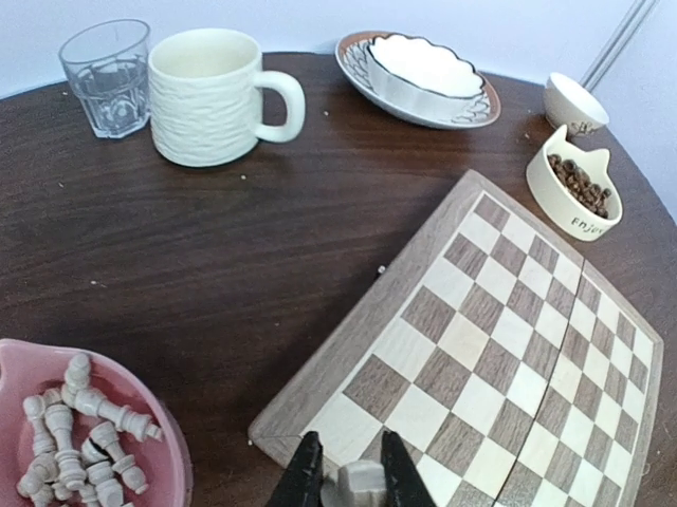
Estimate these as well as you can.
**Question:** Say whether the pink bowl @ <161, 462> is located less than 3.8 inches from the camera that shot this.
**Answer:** no

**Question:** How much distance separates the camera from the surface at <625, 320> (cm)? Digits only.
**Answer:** 27

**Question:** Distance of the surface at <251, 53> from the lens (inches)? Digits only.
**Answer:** 10

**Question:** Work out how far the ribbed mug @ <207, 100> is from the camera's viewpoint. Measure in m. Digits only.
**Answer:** 0.22

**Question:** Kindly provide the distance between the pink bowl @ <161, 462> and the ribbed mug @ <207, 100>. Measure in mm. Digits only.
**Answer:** 232

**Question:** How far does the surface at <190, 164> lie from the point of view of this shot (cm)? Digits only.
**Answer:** 26

